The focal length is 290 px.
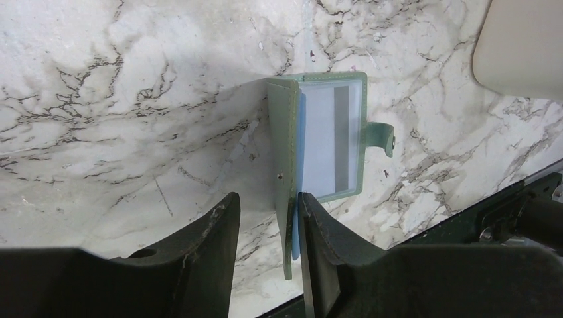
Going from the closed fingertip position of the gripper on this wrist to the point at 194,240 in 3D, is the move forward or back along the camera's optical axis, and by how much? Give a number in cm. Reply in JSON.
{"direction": "back", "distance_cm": 6.5}

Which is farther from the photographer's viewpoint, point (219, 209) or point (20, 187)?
point (20, 187)

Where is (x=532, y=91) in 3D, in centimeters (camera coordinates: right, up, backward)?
(21.8, 6.2, -25.1)

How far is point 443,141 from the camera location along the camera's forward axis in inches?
11.79

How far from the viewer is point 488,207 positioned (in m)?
0.382

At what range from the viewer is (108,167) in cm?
16.6

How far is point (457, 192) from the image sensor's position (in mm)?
339

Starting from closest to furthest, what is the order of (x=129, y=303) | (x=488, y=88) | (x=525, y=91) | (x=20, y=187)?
(x=129, y=303) → (x=20, y=187) → (x=525, y=91) → (x=488, y=88)

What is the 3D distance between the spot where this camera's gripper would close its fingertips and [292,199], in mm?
14

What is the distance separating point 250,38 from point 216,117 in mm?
55

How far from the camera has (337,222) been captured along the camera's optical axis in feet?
0.334

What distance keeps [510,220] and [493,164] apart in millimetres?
105

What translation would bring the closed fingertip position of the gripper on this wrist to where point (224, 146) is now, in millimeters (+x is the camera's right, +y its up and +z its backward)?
(-33, 29, -45)

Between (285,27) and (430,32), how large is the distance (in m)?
0.142

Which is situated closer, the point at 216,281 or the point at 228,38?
the point at 216,281

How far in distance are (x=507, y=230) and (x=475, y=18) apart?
304 millimetres

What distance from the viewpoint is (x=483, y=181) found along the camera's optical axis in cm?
36.0

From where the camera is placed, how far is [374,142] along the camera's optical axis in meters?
0.238

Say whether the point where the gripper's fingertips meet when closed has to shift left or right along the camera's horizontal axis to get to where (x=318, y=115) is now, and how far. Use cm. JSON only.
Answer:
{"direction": "right", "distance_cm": 3.3}

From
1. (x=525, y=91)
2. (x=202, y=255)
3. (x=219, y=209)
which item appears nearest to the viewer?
(x=202, y=255)

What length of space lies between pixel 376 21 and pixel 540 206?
1.196ft

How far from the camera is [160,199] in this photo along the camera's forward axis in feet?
0.607

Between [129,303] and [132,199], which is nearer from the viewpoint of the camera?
[129,303]

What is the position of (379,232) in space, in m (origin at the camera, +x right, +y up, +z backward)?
(0.098, -0.072, -0.295)

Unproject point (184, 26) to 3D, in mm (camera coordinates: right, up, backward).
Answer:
(-57, 78, -163)

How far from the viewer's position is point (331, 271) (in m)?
0.054

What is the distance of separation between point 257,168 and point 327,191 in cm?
6.5
